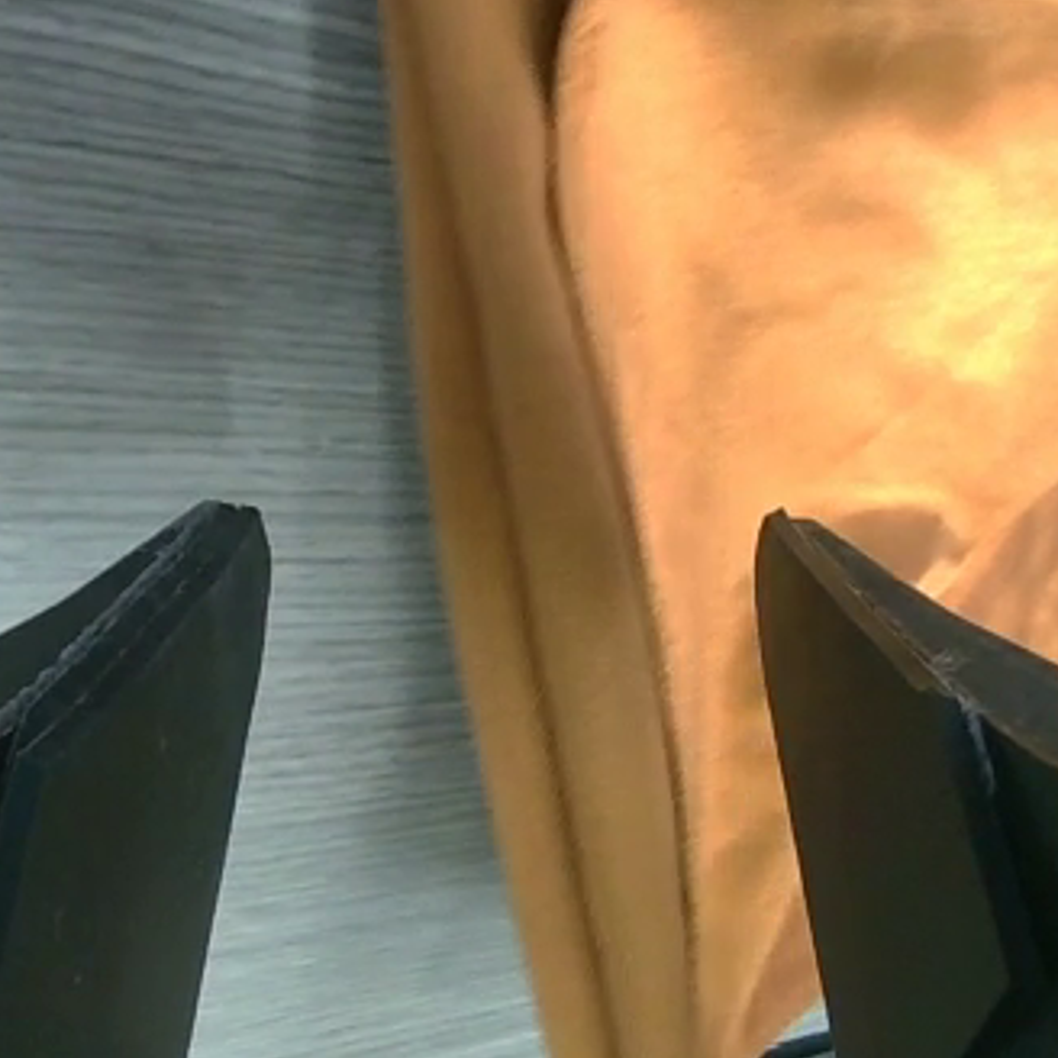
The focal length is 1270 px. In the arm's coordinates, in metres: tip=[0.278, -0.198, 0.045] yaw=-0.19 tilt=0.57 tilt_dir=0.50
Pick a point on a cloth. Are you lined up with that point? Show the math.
Cloth: pixel (978, 230)
Going straight down, the gripper lands at: (407, 413)
Gap right in the picture: about 0.097 m
Gap up in the picture: about 0.010 m
Picture right, in the arm's axes = (cos(yaw), sin(yaw)) = (cos(-0.19), sin(-0.19)) = (0.982, -0.189)
Picture up, in the arm's axes = (-sin(yaw), cos(yaw)) = (0.189, 0.982)
Move = gap right * picture right + gap up * picture up = 0.097 * (0.982, -0.189) + 0.010 * (0.189, 0.982) = (0.097, -0.009) m
New position = tip + move = (0.278, -0.198) + (0.097, -0.009) = (0.375, -0.207) m
Distance to move = sqrt(0.097^2 + (-0.009)^2) = 0.097 m
Lined up (within 0.02 m)? 0.097 >= 0.02, so no
